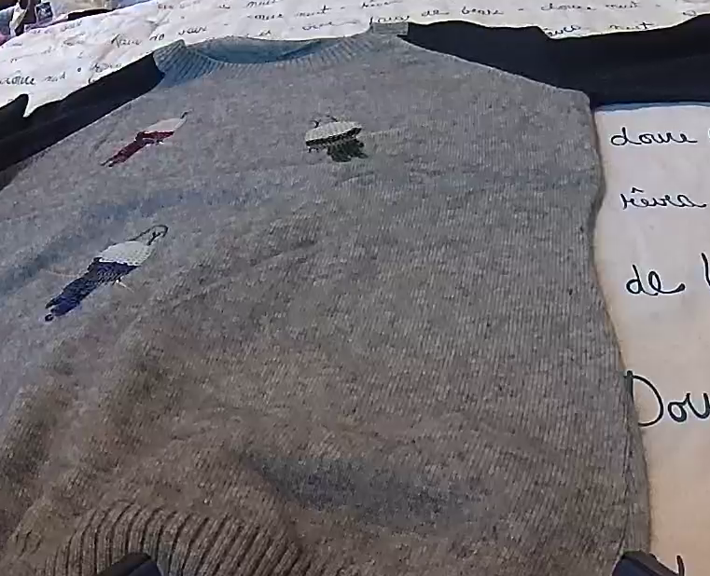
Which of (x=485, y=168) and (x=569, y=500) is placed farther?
(x=485, y=168)

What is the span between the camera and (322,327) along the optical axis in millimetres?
250

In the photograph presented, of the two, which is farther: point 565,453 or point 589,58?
point 589,58

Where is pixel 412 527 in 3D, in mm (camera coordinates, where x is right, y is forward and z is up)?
(15, 175, -63)

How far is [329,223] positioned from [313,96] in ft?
0.520

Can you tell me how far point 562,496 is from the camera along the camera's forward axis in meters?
0.173

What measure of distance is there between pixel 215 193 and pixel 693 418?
252 mm

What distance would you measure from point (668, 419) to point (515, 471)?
0.184 ft

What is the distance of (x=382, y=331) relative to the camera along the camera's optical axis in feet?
0.795

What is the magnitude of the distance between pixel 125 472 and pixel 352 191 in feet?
0.560

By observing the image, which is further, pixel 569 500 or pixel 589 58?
pixel 589 58

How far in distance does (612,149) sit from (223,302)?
20.2 cm

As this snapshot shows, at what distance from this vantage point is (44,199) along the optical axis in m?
0.403

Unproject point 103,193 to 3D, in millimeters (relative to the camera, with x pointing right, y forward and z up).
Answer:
(-146, 387, 58)

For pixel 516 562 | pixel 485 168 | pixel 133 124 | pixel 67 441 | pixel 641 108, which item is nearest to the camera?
pixel 516 562

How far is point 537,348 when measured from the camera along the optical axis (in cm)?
22.3

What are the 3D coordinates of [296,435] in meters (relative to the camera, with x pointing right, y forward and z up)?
(-0.018, 0.208, -0.045)

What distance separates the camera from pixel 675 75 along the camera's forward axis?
14.88 inches

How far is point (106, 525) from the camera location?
16.6cm

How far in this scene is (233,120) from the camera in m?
0.428

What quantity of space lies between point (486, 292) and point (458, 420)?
63mm

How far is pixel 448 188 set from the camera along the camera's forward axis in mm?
310

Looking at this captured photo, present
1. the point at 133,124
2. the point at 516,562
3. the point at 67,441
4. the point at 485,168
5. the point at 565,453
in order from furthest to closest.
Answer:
the point at 133,124, the point at 485,168, the point at 67,441, the point at 565,453, the point at 516,562
